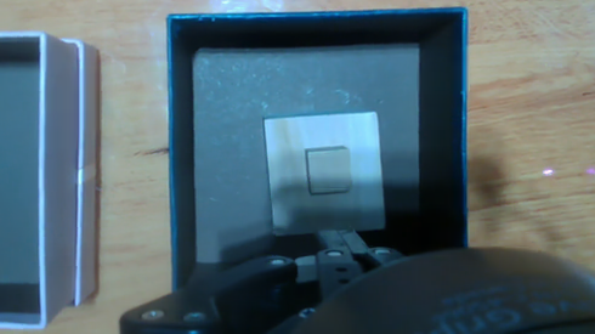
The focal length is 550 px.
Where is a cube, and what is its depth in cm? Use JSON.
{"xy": [327, 170], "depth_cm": 27.6}
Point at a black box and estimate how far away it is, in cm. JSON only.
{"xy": [445, 140], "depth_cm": 29.6}
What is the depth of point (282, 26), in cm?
29.4
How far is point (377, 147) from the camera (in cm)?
27.7
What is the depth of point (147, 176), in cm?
35.0
